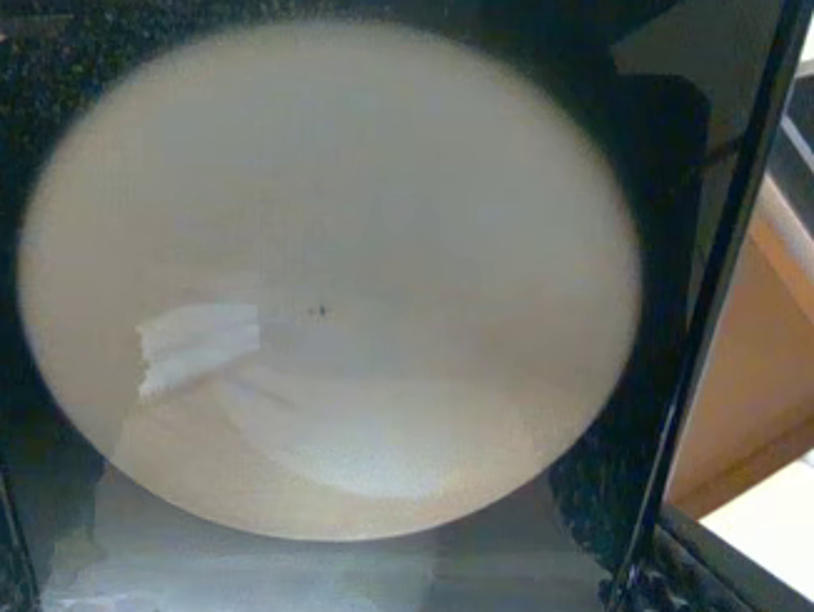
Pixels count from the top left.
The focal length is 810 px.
whats the distance to the phone from the gripper fingers
Round it. Answer: 2 in
